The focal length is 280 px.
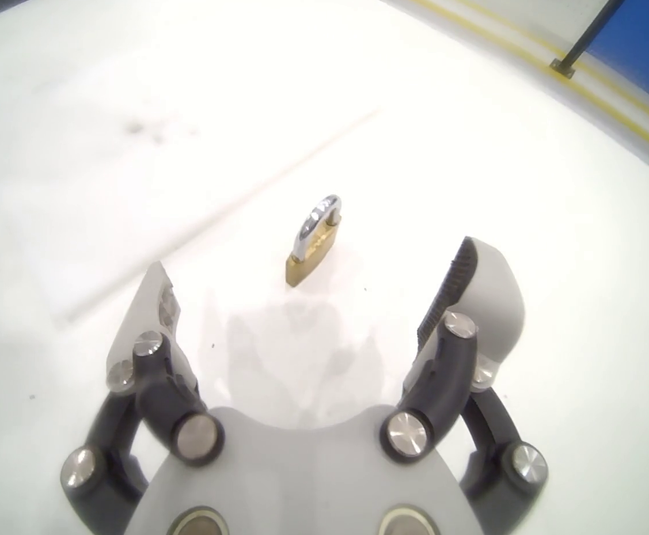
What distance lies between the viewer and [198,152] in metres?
0.22

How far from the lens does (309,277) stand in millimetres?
197

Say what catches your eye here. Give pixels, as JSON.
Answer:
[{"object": "padlock", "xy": [315, 246]}]

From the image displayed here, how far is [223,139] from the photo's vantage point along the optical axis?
230 millimetres

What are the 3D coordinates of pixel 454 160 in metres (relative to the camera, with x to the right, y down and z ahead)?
(0.117, -0.095, 0.245)

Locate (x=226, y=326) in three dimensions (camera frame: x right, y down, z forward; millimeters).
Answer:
(-63, 38, 178)

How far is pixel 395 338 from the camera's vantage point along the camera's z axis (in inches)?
7.40

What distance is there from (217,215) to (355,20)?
12.08 inches

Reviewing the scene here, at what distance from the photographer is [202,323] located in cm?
17.7

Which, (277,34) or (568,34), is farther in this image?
(568,34)

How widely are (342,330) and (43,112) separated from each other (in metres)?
0.33

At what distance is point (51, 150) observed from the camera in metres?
0.20

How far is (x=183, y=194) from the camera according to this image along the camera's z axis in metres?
0.21

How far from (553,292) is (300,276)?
191 millimetres

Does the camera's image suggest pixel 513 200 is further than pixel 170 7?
No

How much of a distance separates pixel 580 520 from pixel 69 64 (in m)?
0.57

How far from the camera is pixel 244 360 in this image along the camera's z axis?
17.3cm

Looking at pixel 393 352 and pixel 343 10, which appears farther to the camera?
pixel 343 10
